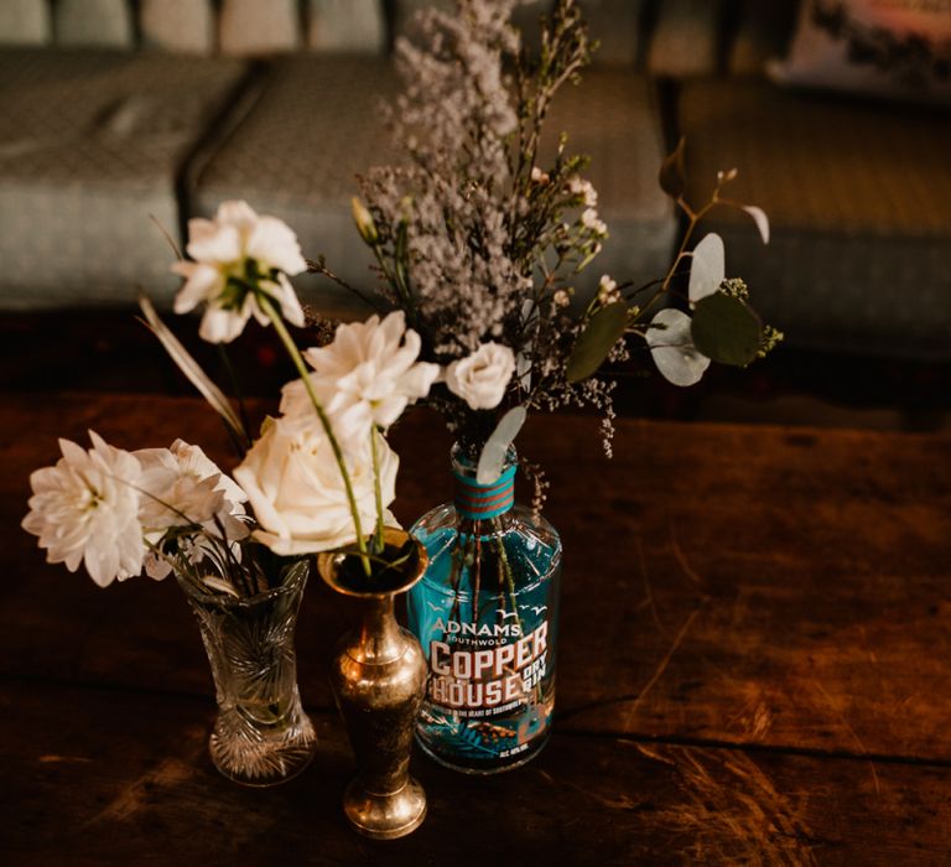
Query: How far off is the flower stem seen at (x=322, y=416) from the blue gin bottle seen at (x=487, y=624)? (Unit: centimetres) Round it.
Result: 25 centimetres
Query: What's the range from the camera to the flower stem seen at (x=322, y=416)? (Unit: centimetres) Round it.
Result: 76 centimetres
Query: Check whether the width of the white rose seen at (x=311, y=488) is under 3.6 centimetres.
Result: no
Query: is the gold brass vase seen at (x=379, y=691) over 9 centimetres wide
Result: no
